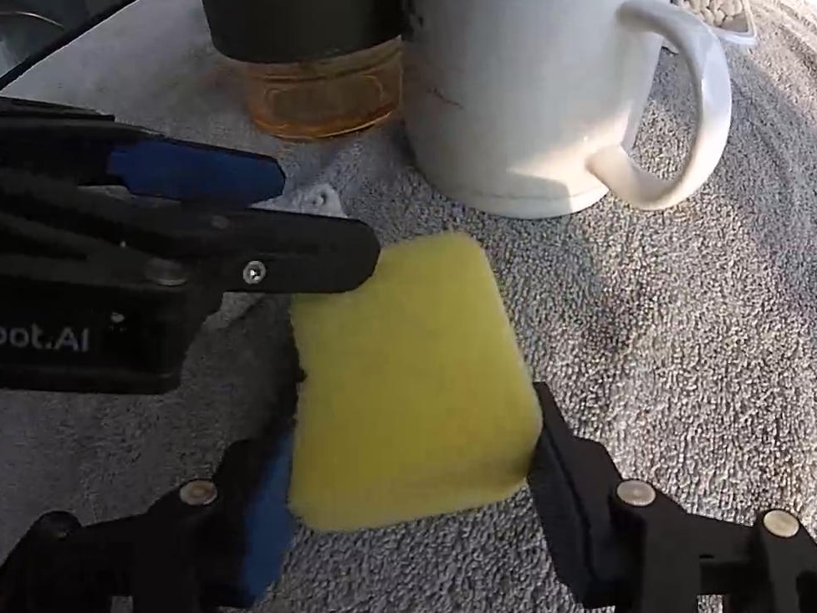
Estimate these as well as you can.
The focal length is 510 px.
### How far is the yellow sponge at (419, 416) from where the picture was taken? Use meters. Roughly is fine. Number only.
0.10

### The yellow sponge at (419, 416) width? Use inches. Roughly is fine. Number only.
2

